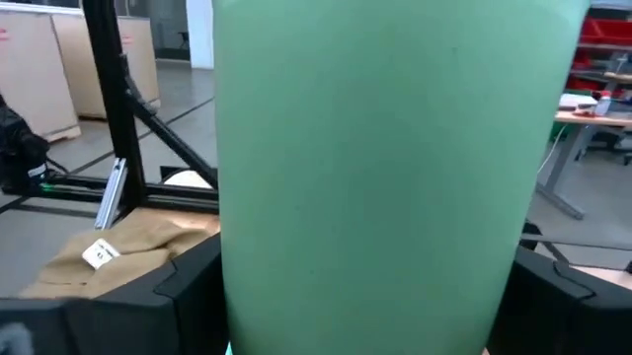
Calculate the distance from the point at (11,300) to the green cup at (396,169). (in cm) The point at (11,300) and the green cup at (396,169) are 5 cm apart.
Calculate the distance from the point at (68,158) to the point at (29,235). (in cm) The point at (68,158) and the point at (29,235) are 114 cm apart.
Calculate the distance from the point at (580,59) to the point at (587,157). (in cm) The point at (580,59) and the point at (587,157) are 116 cm apart.
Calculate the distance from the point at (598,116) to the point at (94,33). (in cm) The point at (598,116) and the point at (94,33) are 276 cm apart.
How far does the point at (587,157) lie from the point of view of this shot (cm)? The image puts the point at (587,157) at a depth of 351 cm.
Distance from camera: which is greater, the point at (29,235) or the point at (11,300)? Of the point at (29,235) and the point at (11,300), the one sitting further away is the point at (29,235).
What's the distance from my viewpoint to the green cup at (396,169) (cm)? By my estimate, the green cup at (396,169) is 5 cm from the camera.
